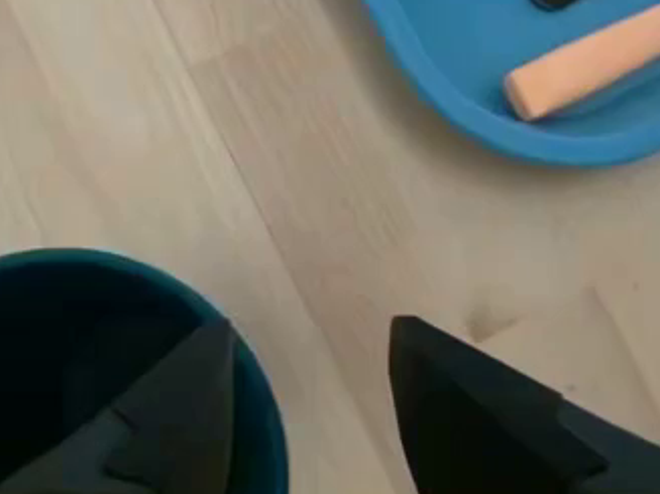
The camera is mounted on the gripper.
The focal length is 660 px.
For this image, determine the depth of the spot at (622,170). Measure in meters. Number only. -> 0.245
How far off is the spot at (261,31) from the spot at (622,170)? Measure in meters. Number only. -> 0.138
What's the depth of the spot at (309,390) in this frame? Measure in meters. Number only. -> 0.220
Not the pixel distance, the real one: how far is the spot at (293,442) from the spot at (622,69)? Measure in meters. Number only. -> 0.168
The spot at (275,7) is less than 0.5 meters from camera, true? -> yes
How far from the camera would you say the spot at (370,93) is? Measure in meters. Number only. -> 0.235
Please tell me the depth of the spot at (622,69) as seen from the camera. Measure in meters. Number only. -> 0.233
